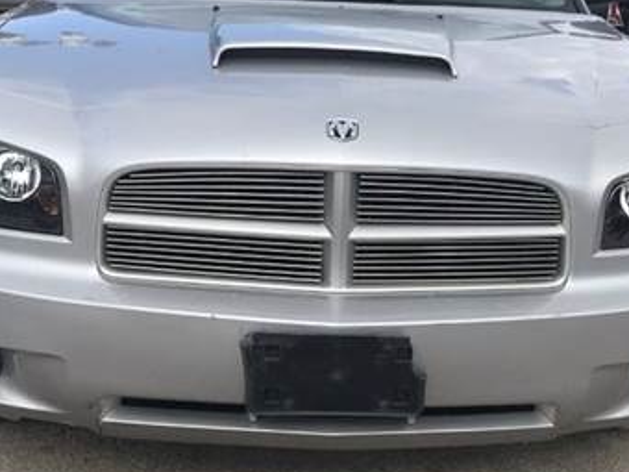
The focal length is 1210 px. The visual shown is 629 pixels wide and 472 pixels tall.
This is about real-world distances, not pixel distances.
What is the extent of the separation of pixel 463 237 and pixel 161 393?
0.73 meters

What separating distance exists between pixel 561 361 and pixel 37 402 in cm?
117

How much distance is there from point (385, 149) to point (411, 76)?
1.08 feet

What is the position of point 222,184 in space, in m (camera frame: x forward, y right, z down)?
(2.61, -0.19, -0.11)

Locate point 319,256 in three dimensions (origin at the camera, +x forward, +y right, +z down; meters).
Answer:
(2.60, 0.01, 0.04)

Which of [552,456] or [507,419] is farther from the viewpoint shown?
[552,456]

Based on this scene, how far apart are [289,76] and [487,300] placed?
0.68 meters

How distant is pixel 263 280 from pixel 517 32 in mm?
1346

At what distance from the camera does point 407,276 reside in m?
2.63

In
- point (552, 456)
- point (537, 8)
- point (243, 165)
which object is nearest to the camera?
point (243, 165)

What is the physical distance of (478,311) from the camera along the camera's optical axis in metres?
2.61

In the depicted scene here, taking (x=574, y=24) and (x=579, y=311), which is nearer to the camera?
(x=579, y=311)

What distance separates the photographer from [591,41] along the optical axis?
3.50 metres

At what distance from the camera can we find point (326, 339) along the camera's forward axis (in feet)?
8.33

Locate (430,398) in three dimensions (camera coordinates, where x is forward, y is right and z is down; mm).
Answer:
(2606, 252, 354)

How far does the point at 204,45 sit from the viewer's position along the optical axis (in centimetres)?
303

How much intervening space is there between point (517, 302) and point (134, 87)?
3.22 feet

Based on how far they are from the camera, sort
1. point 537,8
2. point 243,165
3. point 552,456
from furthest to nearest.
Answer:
point 537,8, point 552,456, point 243,165

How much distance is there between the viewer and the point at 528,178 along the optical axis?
8.65ft

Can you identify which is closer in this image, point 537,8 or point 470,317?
point 470,317

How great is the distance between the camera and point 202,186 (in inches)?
103

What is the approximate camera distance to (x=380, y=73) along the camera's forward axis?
2.86 metres

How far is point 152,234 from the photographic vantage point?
2.62 metres
